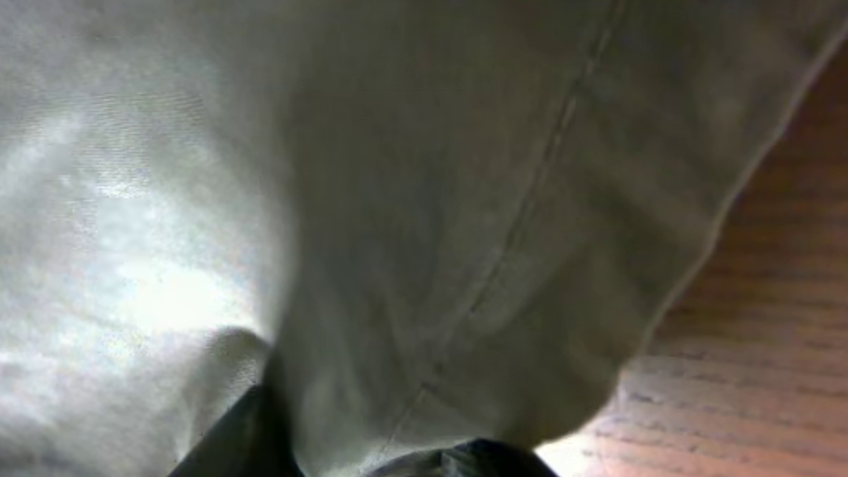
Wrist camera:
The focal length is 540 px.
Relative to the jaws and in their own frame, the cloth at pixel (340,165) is 0.2 centimeters left, 4.4 centimeters up and 1.1 centimeters forward.
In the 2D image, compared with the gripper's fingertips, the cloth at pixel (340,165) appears higher.
